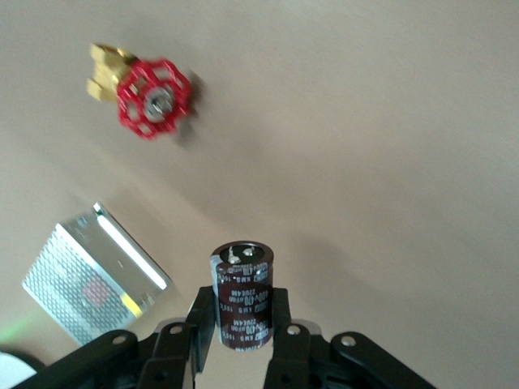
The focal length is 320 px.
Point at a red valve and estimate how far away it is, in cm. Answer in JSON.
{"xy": [154, 93], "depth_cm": 18.5}
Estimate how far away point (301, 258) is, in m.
0.233
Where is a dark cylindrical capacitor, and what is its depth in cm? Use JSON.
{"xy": [240, 263], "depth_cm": 14.9}
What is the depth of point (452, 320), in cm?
21.0
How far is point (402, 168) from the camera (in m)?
0.189
